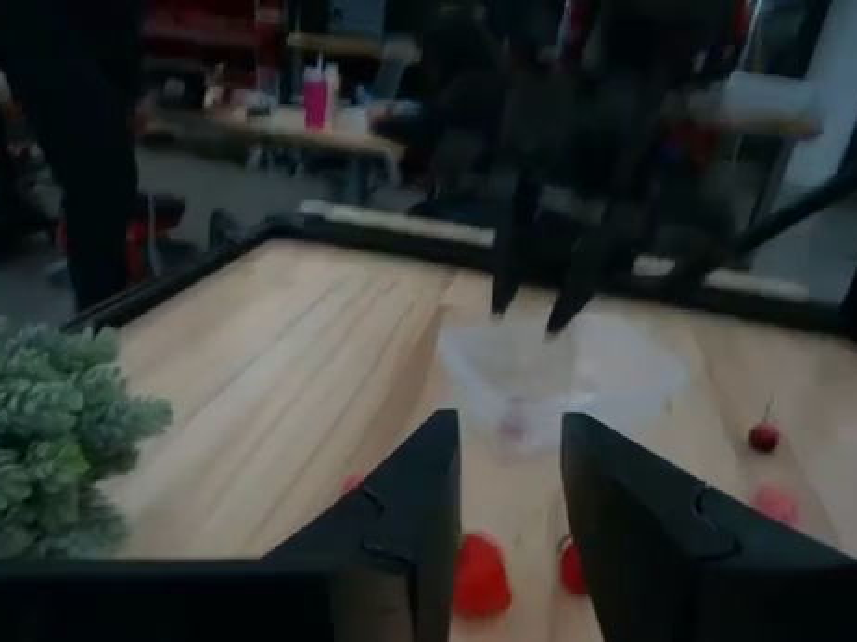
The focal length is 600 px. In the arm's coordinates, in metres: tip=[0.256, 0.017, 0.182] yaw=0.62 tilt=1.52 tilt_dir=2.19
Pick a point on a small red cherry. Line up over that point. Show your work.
Small red cherry: at (763, 435)
Going straight down, the gripper lands: below the picture
Gap right in the picture: about 0.255 m
Gap up in the picture: about 0.313 m
Picture right, in the arm's axes = (cos(yaw), sin(yaw)) = (cos(0.62), sin(0.62)) = (0.814, 0.581)
Picture up, in the arm's axes = (-sin(yaw), cos(yaw)) = (-0.581, 0.814)
Move = gap right * picture right + gap up * picture up = 0.255 * (0.814, 0.581) + 0.313 * (-0.581, 0.814) = (0.026, 0.403) m
New position = tip + move = (0.256, 0.017) + (0.026, 0.403) = (0.282, 0.420) m
Distance to move = sqrt(0.026^2 + 0.403^2) = 0.404 m
Lined up before moving (within 0.02 m)? 0.404 >= 0.02, so no
